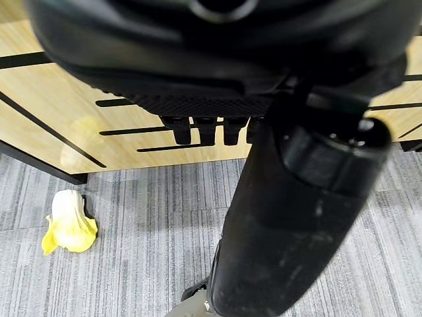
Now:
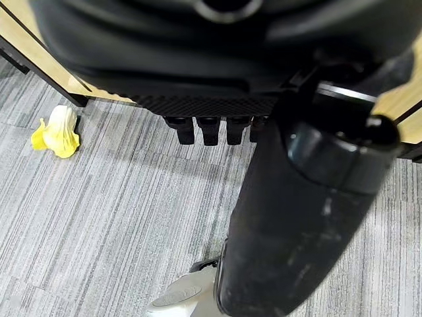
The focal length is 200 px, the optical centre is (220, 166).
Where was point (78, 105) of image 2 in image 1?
[77, 182]
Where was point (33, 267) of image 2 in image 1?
out of view
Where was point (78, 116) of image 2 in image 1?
[83, 196]
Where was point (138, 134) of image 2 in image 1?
[164, 196]
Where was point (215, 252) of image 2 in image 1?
hidden
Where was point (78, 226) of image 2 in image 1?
out of view
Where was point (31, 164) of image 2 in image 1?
[39, 273]
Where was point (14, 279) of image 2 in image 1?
out of view
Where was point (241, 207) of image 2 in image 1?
on the gripper
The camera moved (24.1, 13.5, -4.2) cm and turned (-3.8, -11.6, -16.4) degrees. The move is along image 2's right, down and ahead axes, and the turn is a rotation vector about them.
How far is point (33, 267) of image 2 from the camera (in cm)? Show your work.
Match in image 1: out of view, so can't triangulate
Depth ≈ 63.9 cm
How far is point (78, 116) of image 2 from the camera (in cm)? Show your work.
Match in image 1: (83, 196)
Lens distortion: small
Without the rotation = (83, 196) rotated by (3.8, 11.6, 16.4) degrees = (135, 150)
Parallax in x = 135 - 78 = 57 px
Pixels from centre = 135 - 220 = -85 px
Depth = (focal length * move right - pixels from centre * move ahead) / parallax = (200 * 24.1 - (-85) * (-4.2)) / 57 = (4820 - 357) / 57 = 4463 / 57 = 78.3 cm
